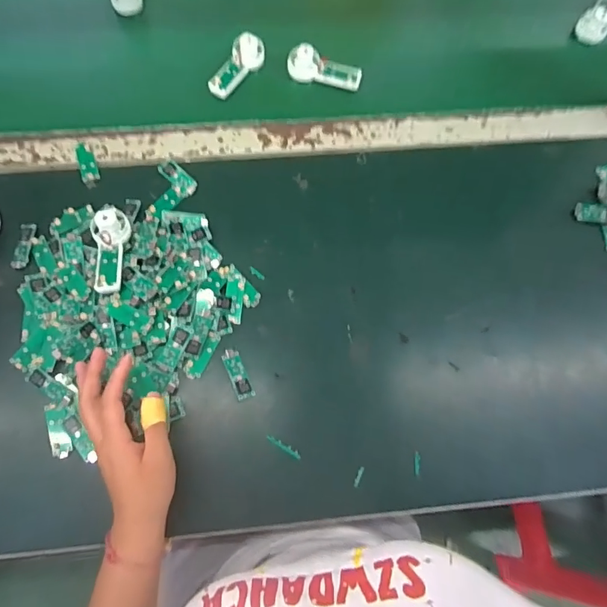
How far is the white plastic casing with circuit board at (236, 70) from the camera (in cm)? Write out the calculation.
Endpoints: (258, 37), (219, 99)
Real size ≈ 9.3 cm
Size in the image = sqrt((258 - 219)^2 + (99 - 37)^2) = 73 px
Focal length ≈ 450 px
Distance from the camera = focal length * real size / size in the image = 450 * 9.3 / 73 = 57.3 cm
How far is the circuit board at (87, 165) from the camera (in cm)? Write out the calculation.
Endpoints: (81, 142), (93, 186)
Real size ≈ 5.2 cm
Size in the image = sqrt((93 - 81)^2 + (186 - 142)^2) = 46 px
Distance from the camera = focal length * real size / size in the image = 450 * 5.2 / 46 = 50.9 cm
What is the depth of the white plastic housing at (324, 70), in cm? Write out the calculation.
Endpoints: (288, 55), (358, 89)
Real size ≈ 10.0 cm
Size in the image = sqrt((358 - 288)^2 + (89 - 55)^2) = 78 px
Distance from the camera = focal length * real size / size in the image = 450 * 10.0 / 78 = 57.7 cm
